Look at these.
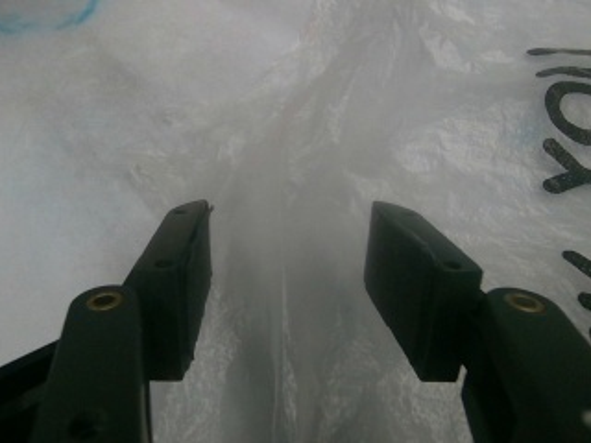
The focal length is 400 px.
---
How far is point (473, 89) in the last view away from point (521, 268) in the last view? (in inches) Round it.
3 inches
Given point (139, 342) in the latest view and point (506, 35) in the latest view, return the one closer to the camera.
Point (139, 342) in the latest view
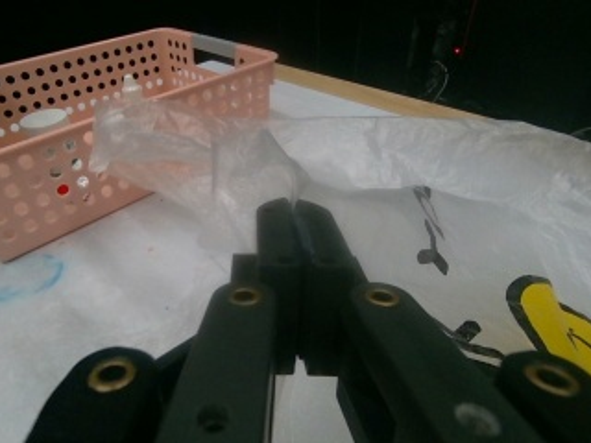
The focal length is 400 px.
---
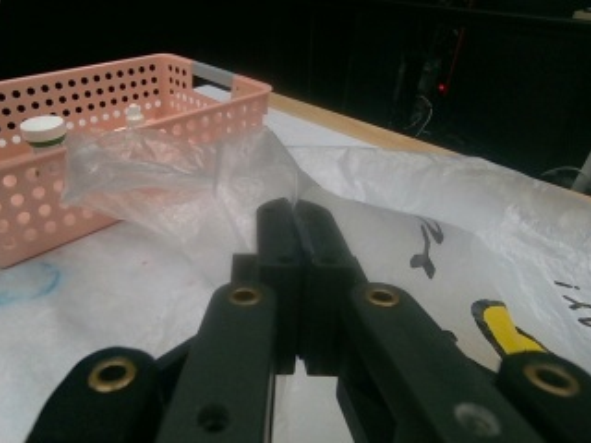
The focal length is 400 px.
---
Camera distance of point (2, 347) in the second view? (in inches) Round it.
8 inches
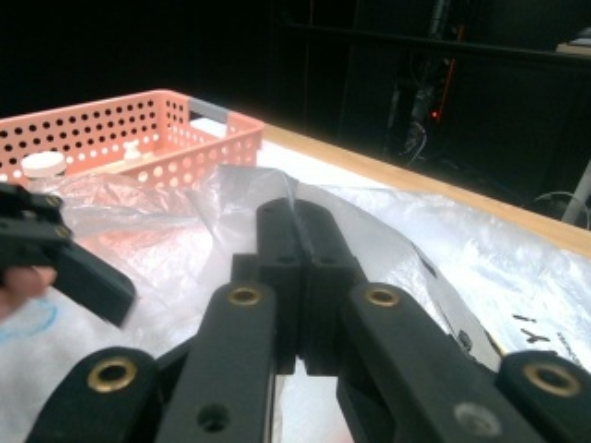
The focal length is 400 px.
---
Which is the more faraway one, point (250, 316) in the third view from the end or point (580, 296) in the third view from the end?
Point (580, 296) in the third view from the end
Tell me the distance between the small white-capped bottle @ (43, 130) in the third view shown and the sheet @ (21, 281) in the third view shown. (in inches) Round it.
6 inches
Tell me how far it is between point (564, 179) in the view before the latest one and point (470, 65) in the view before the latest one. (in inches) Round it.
24 inches
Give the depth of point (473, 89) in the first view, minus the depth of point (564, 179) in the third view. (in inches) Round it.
-55 inches
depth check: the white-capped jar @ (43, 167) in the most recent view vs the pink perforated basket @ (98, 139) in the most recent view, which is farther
The pink perforated basket
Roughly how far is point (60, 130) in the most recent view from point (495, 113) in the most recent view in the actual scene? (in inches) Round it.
68 inches
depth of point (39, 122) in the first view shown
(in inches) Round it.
5 inches
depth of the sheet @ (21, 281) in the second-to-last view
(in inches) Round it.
10 inches
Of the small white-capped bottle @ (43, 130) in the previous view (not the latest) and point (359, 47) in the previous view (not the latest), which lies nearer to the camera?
The small white-capped bottle @ (43, 130) in the previous view (not the latest)
